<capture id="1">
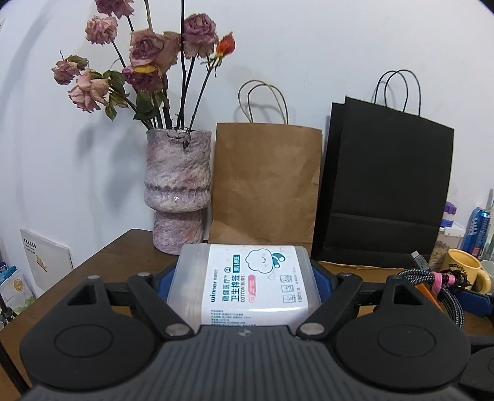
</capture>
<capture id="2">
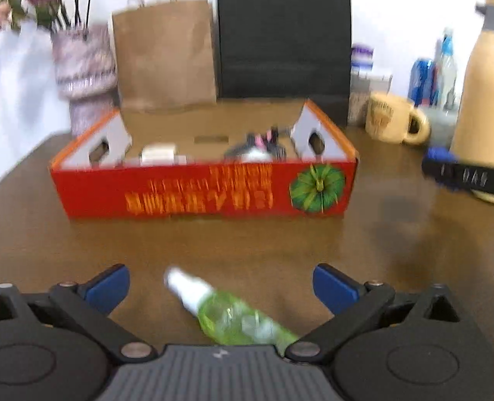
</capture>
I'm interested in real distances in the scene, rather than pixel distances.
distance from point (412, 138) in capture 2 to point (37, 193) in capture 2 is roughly 66 cm
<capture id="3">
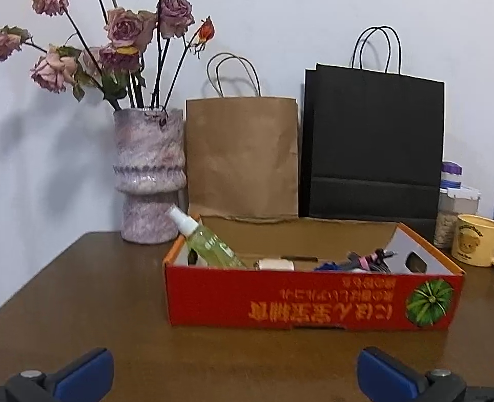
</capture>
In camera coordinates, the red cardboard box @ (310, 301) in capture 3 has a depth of 38 cm.
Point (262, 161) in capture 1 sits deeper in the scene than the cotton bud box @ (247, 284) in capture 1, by 33 cm.
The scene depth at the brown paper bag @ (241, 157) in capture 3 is 70 cm.
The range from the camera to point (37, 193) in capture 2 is 35 cm.
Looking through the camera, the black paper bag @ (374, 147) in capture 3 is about 65 cm away.
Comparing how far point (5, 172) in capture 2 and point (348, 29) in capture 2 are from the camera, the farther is point (5, 172) in capture 2.
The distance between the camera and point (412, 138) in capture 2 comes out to 48 cm.
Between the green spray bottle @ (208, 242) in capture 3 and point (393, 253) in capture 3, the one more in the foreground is the green spray bottle @ (208, 242) in capture 3.
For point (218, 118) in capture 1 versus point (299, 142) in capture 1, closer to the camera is point (299, 142) in capture 1.
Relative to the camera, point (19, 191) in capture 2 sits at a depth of 36 cm.
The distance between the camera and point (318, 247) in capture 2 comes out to 27 cm.
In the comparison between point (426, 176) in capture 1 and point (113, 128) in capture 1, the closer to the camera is point (426, 176) in capture 1.
